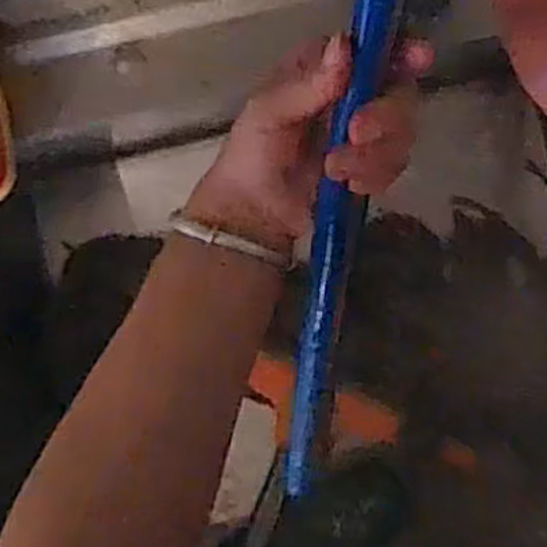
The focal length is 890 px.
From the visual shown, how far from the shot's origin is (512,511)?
0.895 m

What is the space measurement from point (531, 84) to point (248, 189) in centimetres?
13.8

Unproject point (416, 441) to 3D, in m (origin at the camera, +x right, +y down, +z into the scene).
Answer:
(0.149, 0.170, 0.927)

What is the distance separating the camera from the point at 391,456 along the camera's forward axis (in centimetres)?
93.2

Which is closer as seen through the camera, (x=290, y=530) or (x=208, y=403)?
(x=208, y=403)

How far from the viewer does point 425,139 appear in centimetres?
90.1

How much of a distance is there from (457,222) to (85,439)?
0.584 meters

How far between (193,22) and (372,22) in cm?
33.9

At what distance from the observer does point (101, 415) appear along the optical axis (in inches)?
16.15

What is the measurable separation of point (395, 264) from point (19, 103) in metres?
0.409

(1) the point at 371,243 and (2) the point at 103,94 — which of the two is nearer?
(2) the point at 103,94

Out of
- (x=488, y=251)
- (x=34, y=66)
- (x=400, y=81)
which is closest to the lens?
(x=400, y=81)

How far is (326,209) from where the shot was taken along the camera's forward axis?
1.400 ft

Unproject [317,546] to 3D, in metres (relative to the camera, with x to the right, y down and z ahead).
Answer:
(0.047, 0.273, 0.937)

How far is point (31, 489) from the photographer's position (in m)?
0.395

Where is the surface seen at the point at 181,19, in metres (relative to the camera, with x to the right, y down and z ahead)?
(-0.071, -0.196, 0.677)

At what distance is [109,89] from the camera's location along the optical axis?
2.329 ft

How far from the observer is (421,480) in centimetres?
92.3

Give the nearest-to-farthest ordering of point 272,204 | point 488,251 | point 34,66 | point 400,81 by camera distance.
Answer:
point 400,81 → point 272,204 → point 34,66 → point 488,251

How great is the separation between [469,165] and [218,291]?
0.529m

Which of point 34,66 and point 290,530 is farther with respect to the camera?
point 290,530

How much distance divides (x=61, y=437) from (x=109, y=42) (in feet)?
1.249

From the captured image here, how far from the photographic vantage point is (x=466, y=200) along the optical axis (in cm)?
90.2
